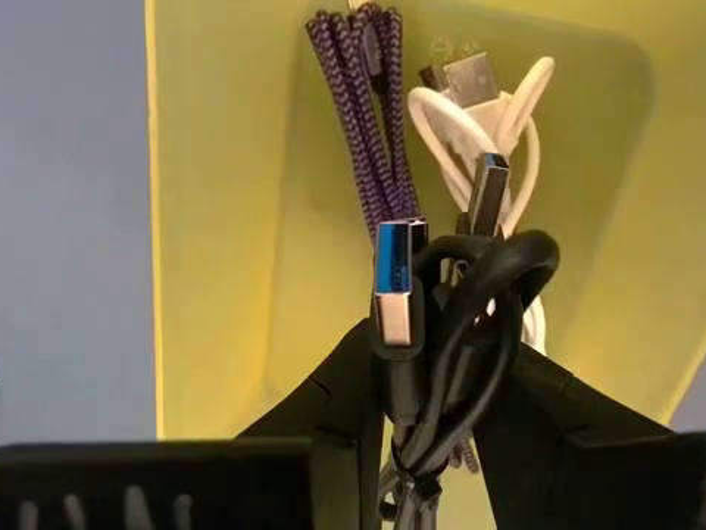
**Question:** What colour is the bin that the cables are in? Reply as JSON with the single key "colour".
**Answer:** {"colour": "yellow"}

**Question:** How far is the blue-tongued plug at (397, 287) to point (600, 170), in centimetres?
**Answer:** 10.7 cm.

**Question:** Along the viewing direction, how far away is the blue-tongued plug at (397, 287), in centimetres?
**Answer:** 7.5 cm.

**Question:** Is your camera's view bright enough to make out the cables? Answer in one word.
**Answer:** Yes

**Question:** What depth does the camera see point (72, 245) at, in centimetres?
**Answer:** 21.1 cm.

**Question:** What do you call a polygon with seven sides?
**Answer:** A heptagon

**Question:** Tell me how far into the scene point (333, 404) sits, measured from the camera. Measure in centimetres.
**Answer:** 6.5 cm.

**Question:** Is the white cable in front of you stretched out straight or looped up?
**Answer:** Looped up

